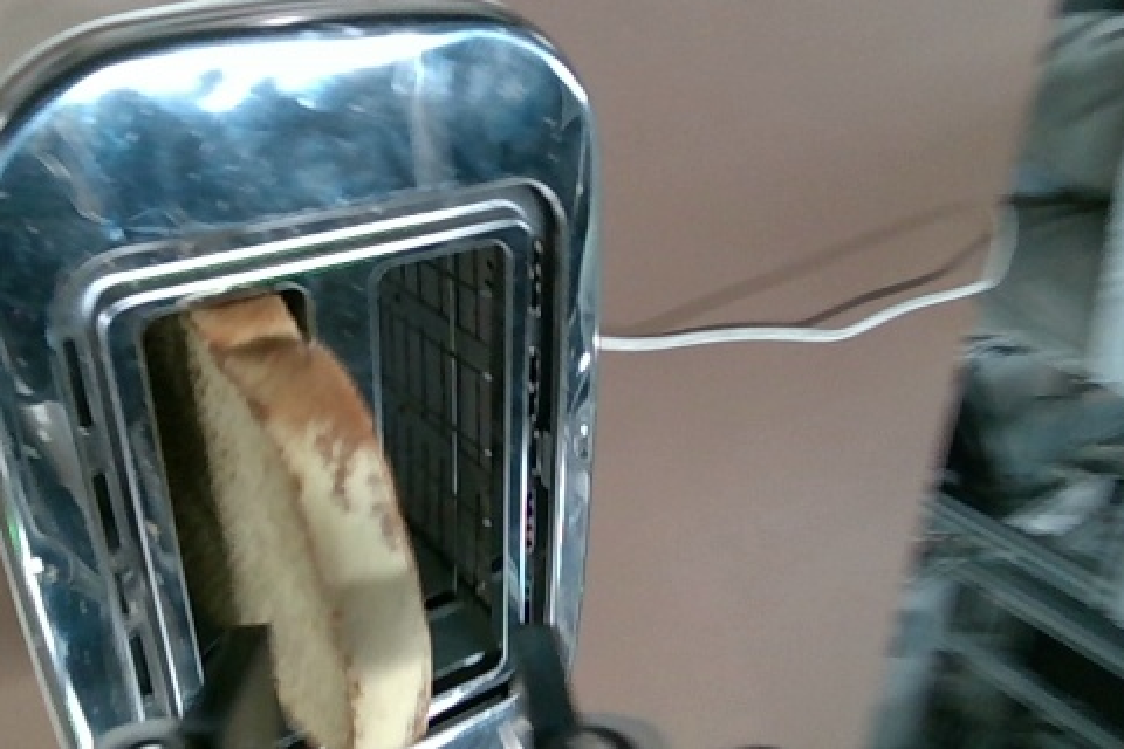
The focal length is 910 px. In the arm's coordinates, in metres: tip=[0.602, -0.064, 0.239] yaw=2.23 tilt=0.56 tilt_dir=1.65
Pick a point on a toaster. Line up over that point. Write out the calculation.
Toaster: pixel (263, 127)
Going straight down, the gripper lands at: (348, 603)
Offset right in the image ≈ 0.004 m
Offset up in the image ≈ 0.088 m
Image right, in the arm's axes = (cos(yaw), sin(yaw)) = (cos(2.23), sin(2.23)) = (-0.612, 0.790)
Image up, in the arm's axes = (-sin(yaw), cos(yaw)) = (-0.790, -0.612)
Move = offset right × image right + offset up × image up = 0.004 × (-0.612, 0.790) + 0.088 × (-0.790, -0.612) = (-0.072, -0.051) m
Goal = tip + move = (0.602, -0.064) + (-0.072, -0.051) = (0.530, -0.115) m
Length of the move = √((-0.072)² + (-0.051)²) = 0.088 m
Lined up already (within 0.02 m)? 0.088 ≥ 0.02, so no
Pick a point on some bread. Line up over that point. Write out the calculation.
Bread: pixel (303, 525)
Going straight down, the gripper lands at: (348, 603)
Offset right in the image ≈ -0.005 m
Offset up in the image ≈ 0.015 m
Image right, in the arm's axes = (cos(yaw), sin(yaw)) = (cos(2.23), sin(2.23)) = (-0.612, 0.790)
Image up, in the arm's axes = (-sin(yaw), cos(yaw)) = (-0.790, -0.612)
Move = offset right × image right + offset up × image up = -0.005 × (-0.612, 0.790) + 0.015 × (-0.790, -0.612) = (-0.009, -0.013) m
Goal = tip + move = (0.602, -0.064) + (-0.009, -0.013) = (0.593, -0.077) m
Length of the move = √((-0.009)² + (-0.013)²) = 0.016 m
Lined up already (within 0.02 m)? 0.016 < 0.02, so yes
